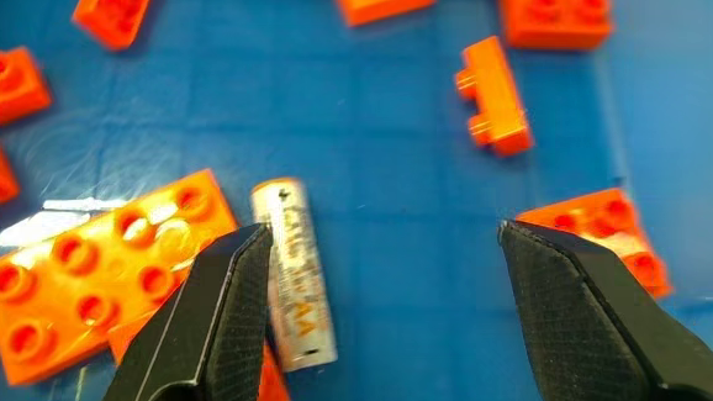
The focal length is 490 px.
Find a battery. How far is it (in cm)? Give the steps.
Pixel: (292, 273)
Opposite edges: (275, 180), (310, 366)
Size in pixels = sqrt((310 - 275)^2 + (366 - 180)^2) = 189 px
Actual size ≈ 5.0 cm
Depth = focal length * actual size / size in pixels = 490 * 5.0 / 189 = 13.0 cm
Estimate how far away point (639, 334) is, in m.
0.063
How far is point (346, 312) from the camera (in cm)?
13.3
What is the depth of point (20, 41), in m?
0.155
